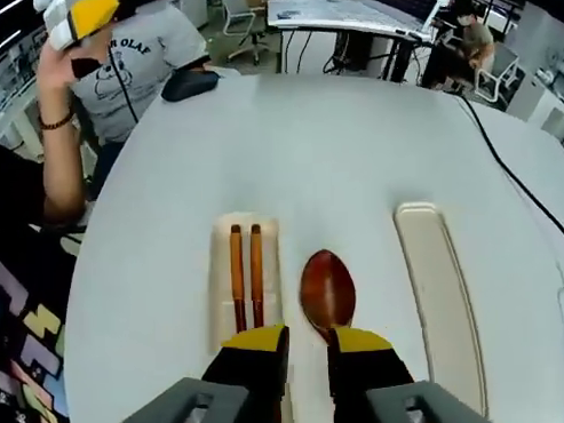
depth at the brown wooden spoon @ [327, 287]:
6 inches
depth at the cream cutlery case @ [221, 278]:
7 inches
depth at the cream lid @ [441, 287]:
7 inches
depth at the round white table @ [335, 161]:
10 inches
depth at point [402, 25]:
10 inches
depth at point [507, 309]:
6 inches
